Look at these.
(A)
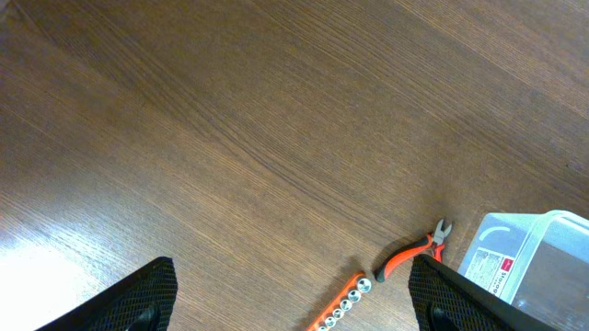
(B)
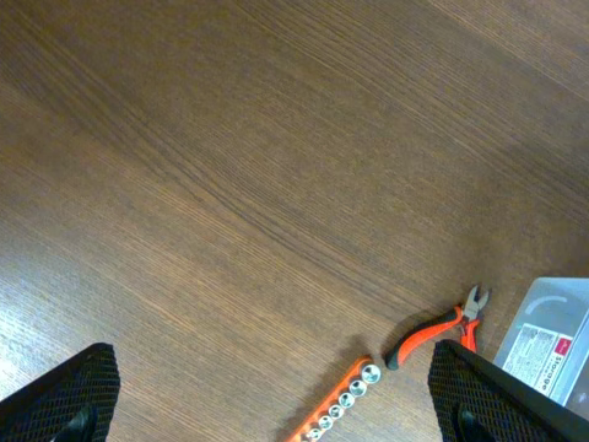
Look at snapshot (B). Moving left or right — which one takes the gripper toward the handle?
right
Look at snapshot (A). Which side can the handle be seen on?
right
